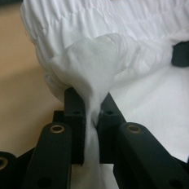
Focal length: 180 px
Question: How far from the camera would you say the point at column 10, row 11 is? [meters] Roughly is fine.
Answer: I'd estimate 0.28 m.

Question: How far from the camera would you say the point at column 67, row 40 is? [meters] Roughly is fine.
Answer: I'd estimate 0.12 m.

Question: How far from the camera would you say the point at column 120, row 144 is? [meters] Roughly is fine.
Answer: I'd estimate 0.07 m.

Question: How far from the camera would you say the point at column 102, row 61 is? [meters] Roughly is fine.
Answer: I'd estimate 0.11 m.

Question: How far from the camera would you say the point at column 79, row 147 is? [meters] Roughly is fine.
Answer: I'd estimate 0.08 m.

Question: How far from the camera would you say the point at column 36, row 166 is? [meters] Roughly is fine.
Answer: I'd estimate 0.05 m.

